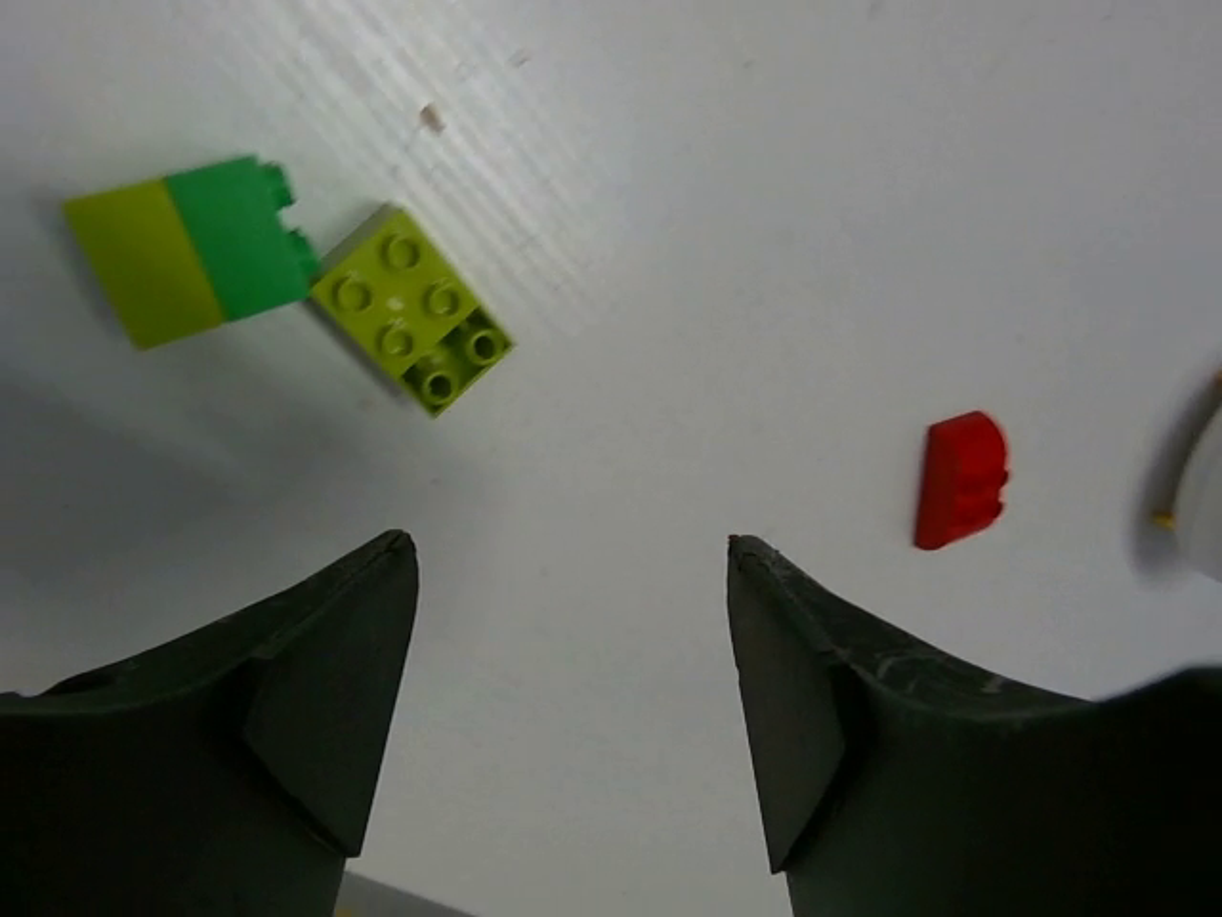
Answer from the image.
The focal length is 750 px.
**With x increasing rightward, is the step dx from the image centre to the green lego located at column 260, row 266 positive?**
No.

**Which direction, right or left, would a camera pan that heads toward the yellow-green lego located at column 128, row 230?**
Left.

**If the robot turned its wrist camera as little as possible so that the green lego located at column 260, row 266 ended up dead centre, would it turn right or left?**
Left.

